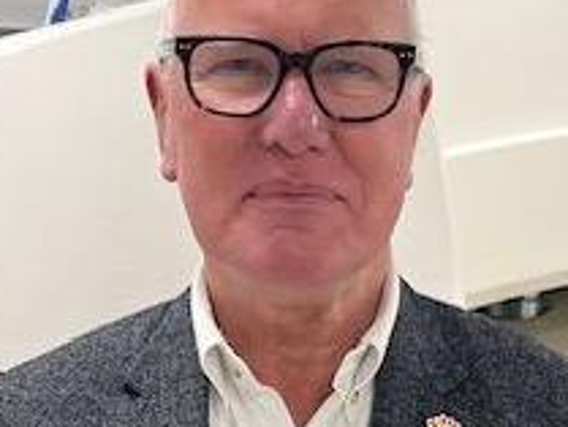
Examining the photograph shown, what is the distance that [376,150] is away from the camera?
73 centimetres

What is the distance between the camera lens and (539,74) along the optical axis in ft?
3.77

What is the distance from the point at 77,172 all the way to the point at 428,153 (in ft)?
0.98

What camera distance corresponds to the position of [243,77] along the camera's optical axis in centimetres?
73

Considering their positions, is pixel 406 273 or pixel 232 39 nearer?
pixel 232 39

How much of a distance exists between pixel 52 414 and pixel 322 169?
0.23 meters

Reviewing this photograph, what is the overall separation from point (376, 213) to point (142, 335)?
0.18m

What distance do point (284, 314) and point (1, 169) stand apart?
249 millimetres

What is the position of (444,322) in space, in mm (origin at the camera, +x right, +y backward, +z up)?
(104, -828, -70)

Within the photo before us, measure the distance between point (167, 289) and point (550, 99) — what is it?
402mm

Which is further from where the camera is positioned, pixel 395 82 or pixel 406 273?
pixel 406 273

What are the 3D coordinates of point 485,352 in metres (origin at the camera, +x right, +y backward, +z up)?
(0.13, -0.82, -0.09)

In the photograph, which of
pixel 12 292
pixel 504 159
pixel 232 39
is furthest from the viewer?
pixel 504 159

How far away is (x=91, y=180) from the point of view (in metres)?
0.94

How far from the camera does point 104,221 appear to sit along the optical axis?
95cm

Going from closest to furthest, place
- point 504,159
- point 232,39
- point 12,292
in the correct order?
1. point 232,39
2. point 12,292
3. point 504,159

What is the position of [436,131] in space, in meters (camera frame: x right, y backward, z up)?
(0.13, -1.08, 0.07)

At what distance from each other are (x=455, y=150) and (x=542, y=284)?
15 centimetres

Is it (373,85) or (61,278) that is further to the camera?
(61,278)

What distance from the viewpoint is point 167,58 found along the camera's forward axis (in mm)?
751

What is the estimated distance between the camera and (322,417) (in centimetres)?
77

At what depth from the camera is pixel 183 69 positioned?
0.73 meters

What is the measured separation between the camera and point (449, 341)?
813 mm
